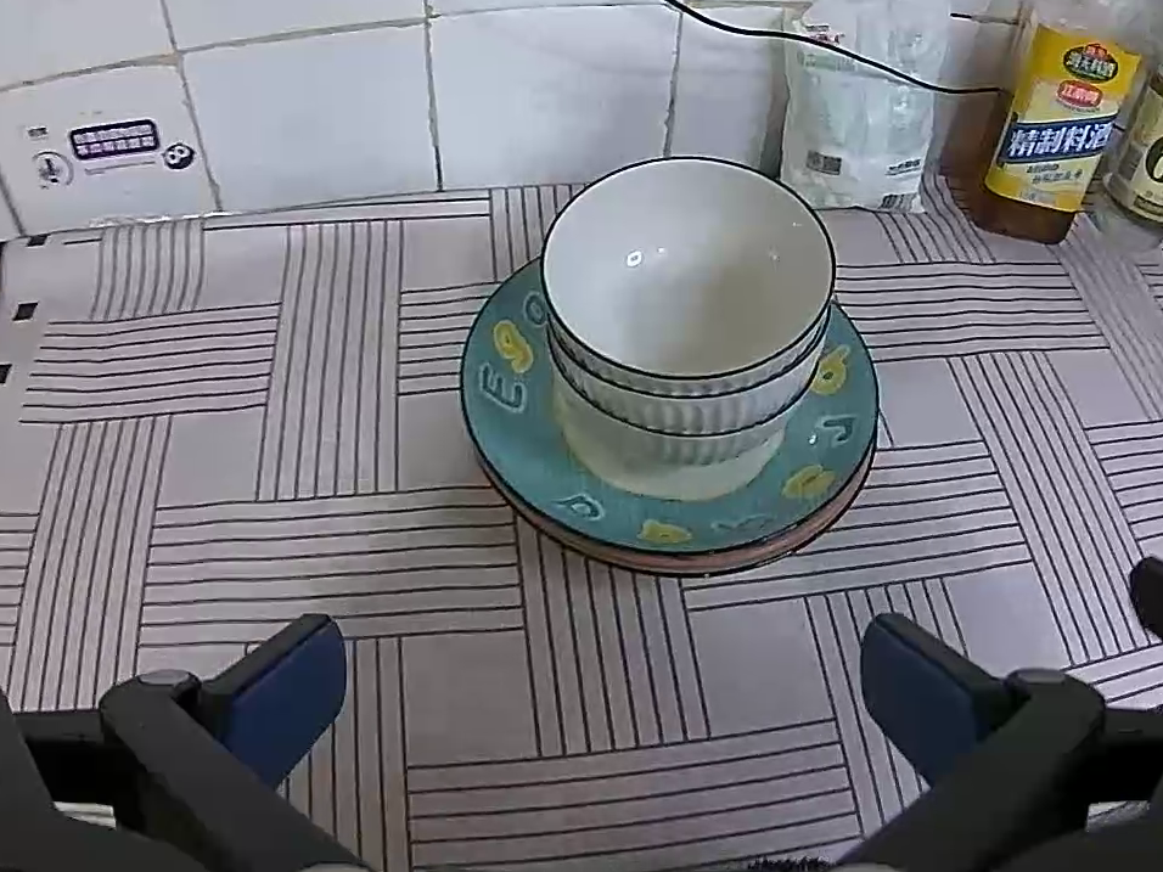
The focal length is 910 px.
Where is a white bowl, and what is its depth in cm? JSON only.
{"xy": [687, 275], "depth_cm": 39.9}
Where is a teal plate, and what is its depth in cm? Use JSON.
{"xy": [505, 363], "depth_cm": 44.5}
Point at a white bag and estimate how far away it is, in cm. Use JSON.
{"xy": [857, 127], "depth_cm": 51.8}
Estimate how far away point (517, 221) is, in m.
0.560
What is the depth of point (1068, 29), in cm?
45.9
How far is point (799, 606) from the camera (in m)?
0.402
